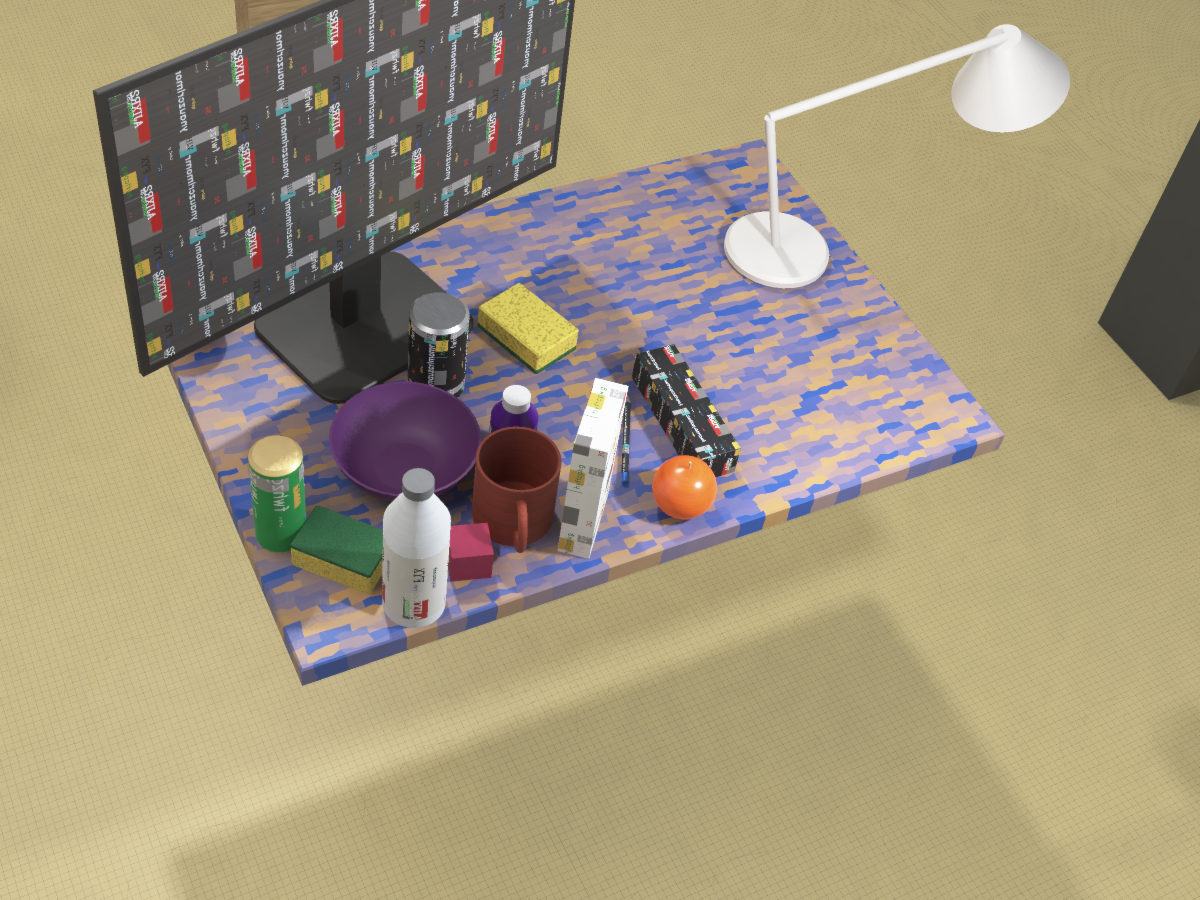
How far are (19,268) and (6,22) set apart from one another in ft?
2.60

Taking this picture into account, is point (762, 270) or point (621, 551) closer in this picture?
point (621, 551)

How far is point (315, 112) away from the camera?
1548 mm

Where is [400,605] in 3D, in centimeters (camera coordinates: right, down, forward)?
(-20.0, 15.6, 155.2)

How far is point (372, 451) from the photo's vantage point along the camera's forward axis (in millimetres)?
1716

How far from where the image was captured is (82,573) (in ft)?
8.22

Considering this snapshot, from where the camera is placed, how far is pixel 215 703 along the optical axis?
7.809 feet

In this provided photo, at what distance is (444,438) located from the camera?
1729 mm

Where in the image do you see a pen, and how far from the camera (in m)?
(626, 441), 1.764 m

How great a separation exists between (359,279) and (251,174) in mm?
269

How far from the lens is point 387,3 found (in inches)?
59.99

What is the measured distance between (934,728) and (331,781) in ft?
3.14

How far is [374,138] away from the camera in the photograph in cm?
163.6

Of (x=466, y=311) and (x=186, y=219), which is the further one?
(x=466, y=311)

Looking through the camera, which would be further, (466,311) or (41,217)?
(41,217)

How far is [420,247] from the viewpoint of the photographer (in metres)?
1.95

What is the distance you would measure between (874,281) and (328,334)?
0.70 m

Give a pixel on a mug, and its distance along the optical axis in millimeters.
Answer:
[516,470], 1698 millimeters

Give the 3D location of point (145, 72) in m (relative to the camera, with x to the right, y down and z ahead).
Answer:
(-0.401, -0.333, 1.370)
